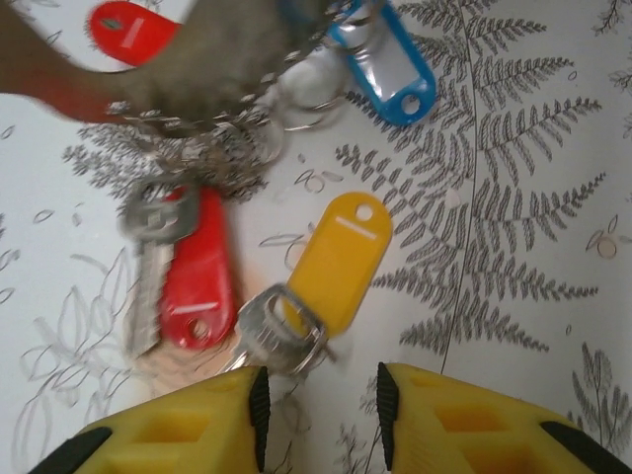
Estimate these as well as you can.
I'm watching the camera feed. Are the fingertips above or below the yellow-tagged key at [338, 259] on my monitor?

Below

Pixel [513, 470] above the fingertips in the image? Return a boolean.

False

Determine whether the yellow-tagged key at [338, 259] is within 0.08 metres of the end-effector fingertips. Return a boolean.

True

